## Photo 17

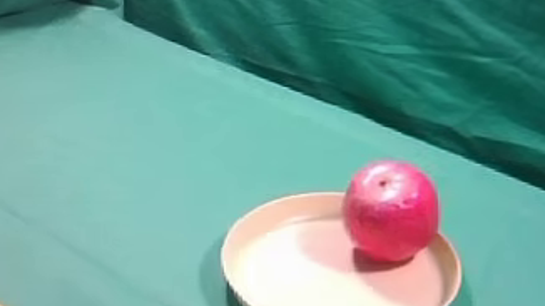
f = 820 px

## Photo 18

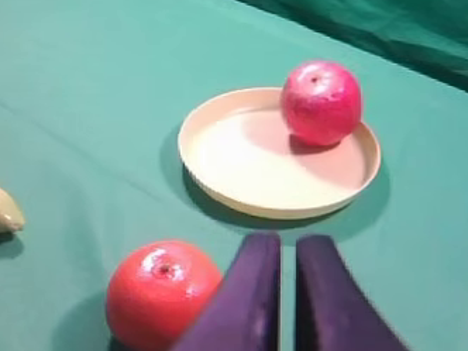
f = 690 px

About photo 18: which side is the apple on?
right
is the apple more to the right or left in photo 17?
right
